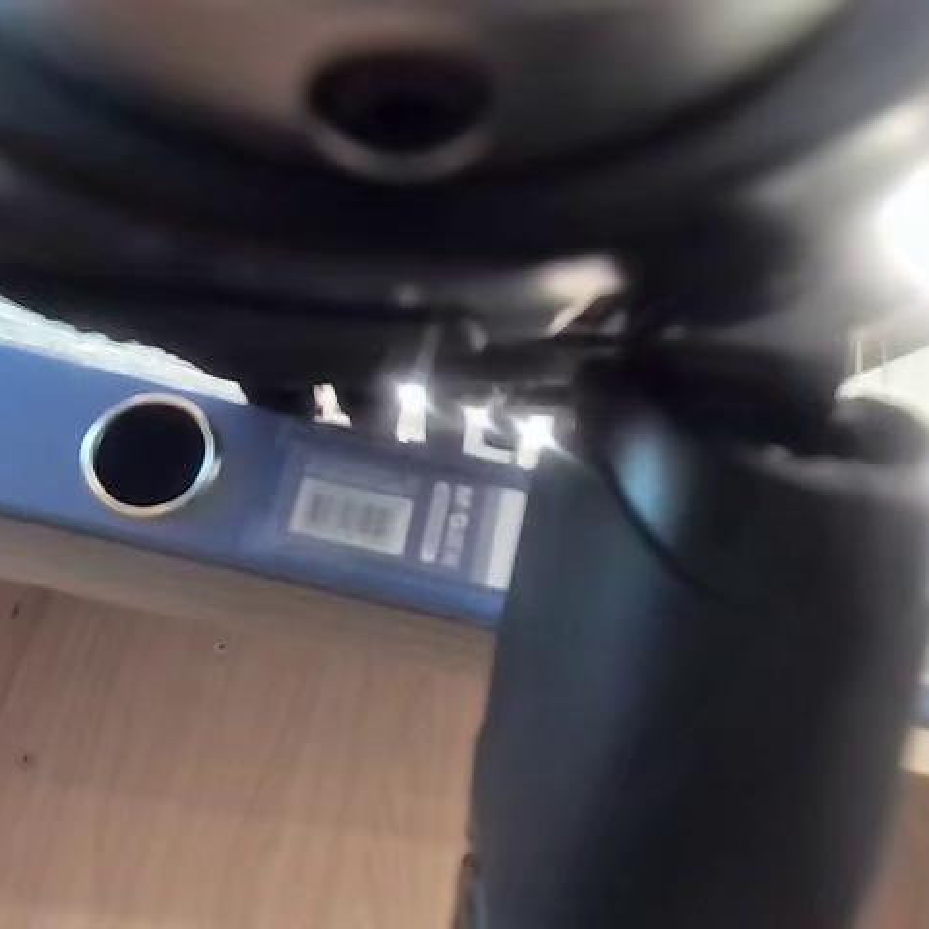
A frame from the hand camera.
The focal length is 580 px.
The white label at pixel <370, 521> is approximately 0.6in in width.
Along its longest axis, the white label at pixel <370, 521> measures 1.3in.
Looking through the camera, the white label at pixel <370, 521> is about 6.4in away.
